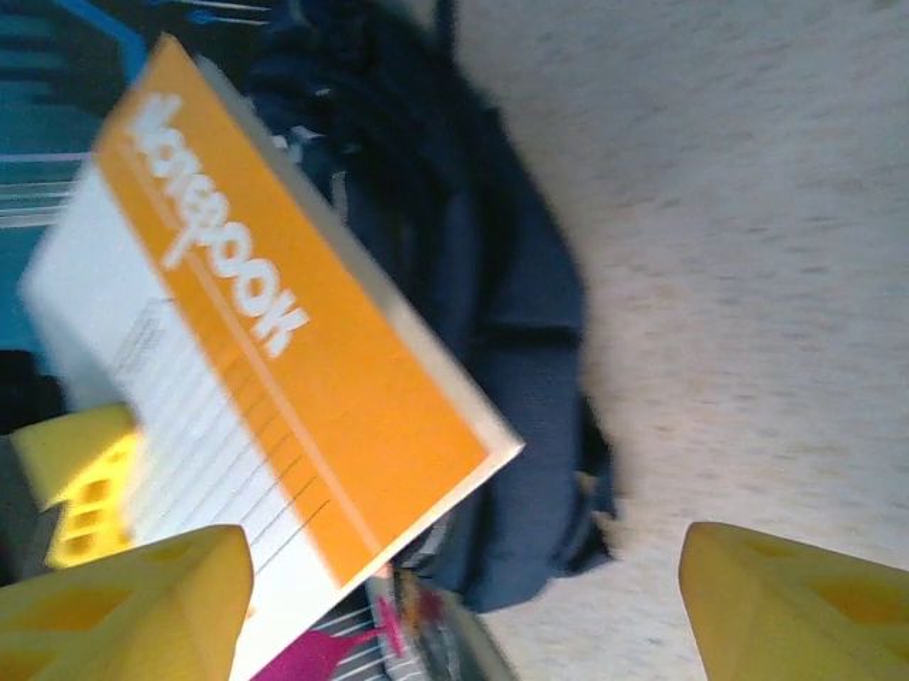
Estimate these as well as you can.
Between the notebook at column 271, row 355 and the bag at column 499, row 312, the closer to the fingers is the notebook.
